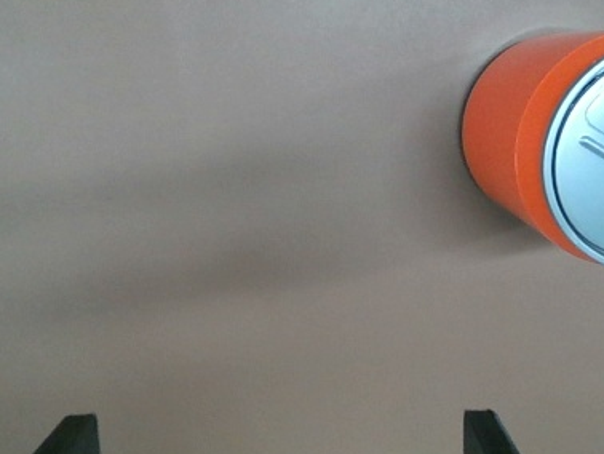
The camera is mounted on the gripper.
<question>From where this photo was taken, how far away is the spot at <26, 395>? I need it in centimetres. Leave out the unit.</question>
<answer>69.4</answer>
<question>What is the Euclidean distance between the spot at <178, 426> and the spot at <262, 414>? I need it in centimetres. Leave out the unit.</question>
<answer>9.5</answer>
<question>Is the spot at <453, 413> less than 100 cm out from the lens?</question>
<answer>Yep</answer>
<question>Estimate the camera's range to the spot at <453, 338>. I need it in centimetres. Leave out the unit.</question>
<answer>66.8</answer>
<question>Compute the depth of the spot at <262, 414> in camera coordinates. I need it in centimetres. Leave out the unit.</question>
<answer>69.7</answer>
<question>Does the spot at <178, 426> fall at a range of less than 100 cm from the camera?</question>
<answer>Yep</answer>
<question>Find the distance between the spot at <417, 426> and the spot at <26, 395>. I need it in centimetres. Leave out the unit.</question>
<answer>43.3</answer>
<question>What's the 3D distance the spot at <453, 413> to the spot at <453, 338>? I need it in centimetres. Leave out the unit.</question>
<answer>9.1</answer>
